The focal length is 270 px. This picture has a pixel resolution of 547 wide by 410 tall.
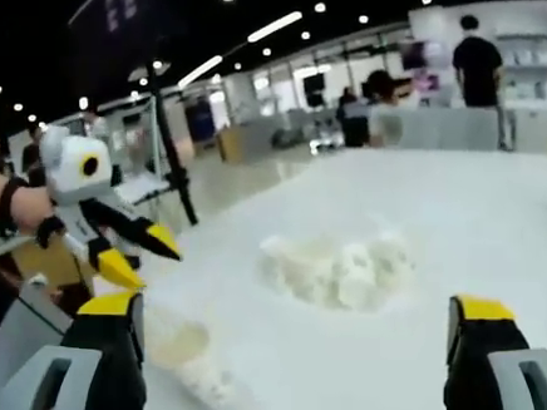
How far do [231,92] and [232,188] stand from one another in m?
2.267

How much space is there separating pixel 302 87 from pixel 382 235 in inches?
198.72

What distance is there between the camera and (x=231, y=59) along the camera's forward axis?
4817 millimetres

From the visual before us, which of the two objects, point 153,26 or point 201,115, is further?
point 201,115

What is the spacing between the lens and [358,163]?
1009 mm

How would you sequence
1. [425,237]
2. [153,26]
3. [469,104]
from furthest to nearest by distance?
[469,104] → [153,26] → [425,237]

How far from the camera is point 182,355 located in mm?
215

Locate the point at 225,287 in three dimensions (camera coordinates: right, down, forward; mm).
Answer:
(-89, 152, 466)

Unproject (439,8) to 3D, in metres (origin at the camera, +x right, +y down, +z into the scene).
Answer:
(2.915, -3.456, 3.037)

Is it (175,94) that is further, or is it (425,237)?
(175,94)

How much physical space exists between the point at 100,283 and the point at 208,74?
533.3 centimetres

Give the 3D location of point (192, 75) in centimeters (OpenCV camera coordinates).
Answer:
(-173.4, -264.1, 488.7)

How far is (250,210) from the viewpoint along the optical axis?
2.668 feet

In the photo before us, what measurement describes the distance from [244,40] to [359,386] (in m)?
5.486

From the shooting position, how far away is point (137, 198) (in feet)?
2.169

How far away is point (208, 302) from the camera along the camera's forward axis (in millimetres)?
433

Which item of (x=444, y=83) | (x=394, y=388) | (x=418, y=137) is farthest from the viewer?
(x=444, y=83)

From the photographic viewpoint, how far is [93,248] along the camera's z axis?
212mm

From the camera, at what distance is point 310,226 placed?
2.025 feet

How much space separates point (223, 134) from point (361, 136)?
2.604 meters

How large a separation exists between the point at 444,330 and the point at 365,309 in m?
0.118

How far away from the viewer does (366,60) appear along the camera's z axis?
4.496m

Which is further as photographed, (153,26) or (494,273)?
(153,26)
